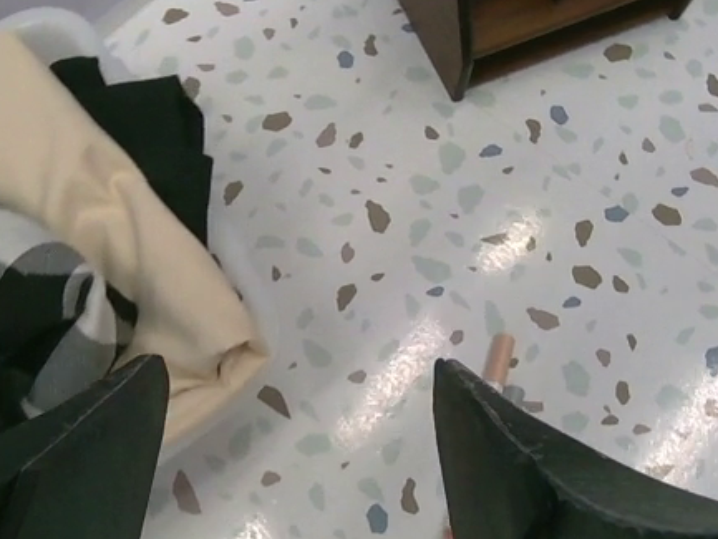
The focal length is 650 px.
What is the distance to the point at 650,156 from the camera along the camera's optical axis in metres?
0.445

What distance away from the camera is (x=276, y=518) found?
36.9 cm

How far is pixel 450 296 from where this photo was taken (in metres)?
0.413

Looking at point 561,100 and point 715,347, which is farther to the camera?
point 561,100

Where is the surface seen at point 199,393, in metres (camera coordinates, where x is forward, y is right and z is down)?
(0.275, -0.068, 0.053)

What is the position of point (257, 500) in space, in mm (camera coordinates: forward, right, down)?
(373, -59, 134)

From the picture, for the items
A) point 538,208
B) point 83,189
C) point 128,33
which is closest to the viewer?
point 83,189

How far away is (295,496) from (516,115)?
294mm

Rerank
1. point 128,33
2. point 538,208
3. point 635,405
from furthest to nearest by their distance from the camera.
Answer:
point 128,33 > point 538,208 > point 635,405

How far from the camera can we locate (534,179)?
0.440 metres

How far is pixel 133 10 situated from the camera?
494 mm

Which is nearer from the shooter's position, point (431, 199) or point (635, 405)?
point (635, 405)

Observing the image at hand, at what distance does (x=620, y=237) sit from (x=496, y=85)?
13.8cm

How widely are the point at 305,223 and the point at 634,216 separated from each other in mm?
216

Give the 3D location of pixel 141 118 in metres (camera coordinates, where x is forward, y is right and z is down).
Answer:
(0.325, -0.111, -0.077)

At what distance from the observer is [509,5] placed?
0.432 meters

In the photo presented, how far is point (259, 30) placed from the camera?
1.592 ft

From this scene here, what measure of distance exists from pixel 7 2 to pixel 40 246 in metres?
0.283

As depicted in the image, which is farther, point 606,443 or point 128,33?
point 128,33

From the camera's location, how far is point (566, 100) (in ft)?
1.512

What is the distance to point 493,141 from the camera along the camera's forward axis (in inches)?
17.74

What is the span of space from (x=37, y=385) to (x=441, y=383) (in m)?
0.184

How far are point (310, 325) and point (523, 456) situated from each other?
32.3 cm
